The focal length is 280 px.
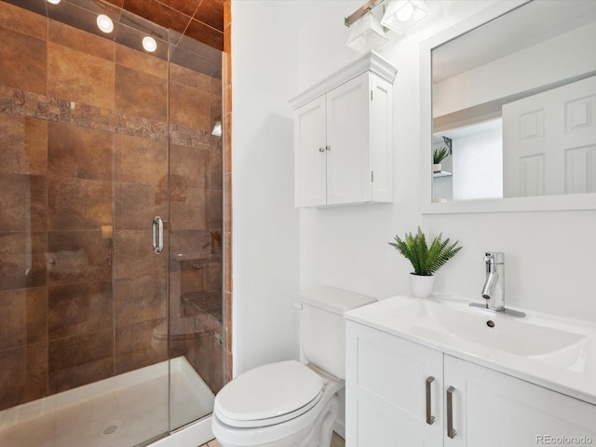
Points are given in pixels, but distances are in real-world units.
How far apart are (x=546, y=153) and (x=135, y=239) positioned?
223 cm

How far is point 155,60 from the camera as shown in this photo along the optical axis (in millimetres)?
1942

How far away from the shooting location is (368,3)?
1283 mm

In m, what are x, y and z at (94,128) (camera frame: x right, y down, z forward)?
(-1.33, -0.62, 1.82)

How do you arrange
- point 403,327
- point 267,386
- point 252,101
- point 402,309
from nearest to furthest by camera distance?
point 403,327 < point 402,309 < point 267,386 < point 252,101

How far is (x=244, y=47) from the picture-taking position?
5.36ft

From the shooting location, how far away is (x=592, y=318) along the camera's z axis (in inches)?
32.3

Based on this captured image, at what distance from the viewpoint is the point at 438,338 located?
73 cm

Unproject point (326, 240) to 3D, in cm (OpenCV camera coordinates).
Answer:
(17, 10, 166)

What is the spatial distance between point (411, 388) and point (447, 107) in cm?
105

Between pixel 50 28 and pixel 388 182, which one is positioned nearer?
pixel 388 182

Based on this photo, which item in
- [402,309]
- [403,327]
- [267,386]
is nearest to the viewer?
[403,327]

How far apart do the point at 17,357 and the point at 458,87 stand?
2.66m

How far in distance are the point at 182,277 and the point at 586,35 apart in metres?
2.05

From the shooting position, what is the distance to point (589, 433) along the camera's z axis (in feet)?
1.64

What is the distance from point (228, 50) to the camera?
5.32 feet

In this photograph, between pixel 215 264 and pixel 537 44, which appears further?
pixel 215 264

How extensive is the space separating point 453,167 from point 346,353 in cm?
83

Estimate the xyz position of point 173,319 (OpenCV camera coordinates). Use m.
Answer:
(-0.81, 0.62, 1.80)

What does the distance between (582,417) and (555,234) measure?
0.58m

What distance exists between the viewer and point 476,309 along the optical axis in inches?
38.0

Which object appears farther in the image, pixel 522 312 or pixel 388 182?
pixel 388 182

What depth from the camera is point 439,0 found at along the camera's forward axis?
116 cm
